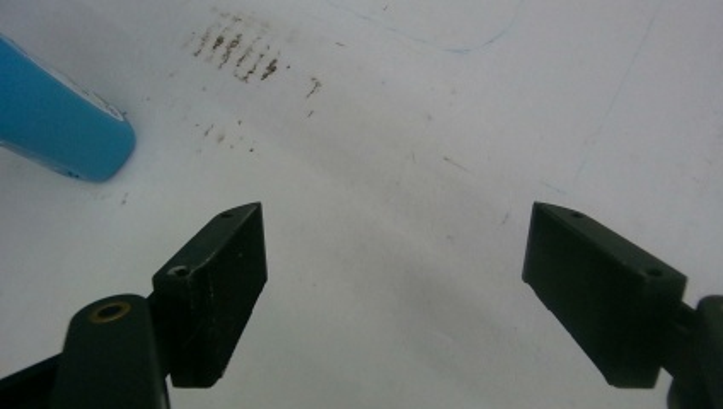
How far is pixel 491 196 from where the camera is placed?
0.639ft

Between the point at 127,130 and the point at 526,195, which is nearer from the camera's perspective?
the point at 526,195

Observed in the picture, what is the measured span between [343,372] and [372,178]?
10.1cm

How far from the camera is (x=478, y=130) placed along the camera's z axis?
0.677 ft

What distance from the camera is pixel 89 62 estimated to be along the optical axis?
0.255m

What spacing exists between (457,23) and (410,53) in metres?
0.036

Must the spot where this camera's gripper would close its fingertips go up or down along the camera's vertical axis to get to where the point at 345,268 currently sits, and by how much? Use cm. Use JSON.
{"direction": "down", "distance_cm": 2.7}

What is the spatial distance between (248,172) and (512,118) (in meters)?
0.153

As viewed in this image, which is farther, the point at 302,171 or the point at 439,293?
the point at 302,171

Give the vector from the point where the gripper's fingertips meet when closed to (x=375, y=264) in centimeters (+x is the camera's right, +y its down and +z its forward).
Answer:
(-0.1, 2.5, 8.0)

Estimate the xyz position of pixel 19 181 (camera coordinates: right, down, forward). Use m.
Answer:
(-0.217, -0.014, 0.234)

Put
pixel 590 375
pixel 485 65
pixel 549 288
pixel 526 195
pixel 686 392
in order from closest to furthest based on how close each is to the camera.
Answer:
pixel 686 392
pixel 549 288
pixel 590 375
pixel 526 195
pixel 485 65

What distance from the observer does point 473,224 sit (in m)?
0.192

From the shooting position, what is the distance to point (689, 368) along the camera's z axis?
6.3 cm

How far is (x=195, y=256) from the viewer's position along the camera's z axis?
7.3 centimetres

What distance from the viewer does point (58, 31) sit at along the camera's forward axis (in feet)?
0.877

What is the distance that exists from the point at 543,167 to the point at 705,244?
0.265ft

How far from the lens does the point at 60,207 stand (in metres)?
0.225

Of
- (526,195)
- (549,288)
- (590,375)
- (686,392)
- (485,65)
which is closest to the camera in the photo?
(686,392)

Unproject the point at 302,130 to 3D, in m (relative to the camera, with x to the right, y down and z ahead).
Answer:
(-0.034, -0.044, 0.219)

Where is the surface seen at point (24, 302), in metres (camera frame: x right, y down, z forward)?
(-0.191, 0.056, 0.210)

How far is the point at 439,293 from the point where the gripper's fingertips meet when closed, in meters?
0.086

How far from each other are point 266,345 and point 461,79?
0.597 feet

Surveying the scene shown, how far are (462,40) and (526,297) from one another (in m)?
0.153

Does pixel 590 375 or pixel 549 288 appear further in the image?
pixel 590 375

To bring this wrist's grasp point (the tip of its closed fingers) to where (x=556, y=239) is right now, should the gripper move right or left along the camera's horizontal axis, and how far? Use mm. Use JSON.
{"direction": "right", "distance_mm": 39}

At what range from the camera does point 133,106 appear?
240mm
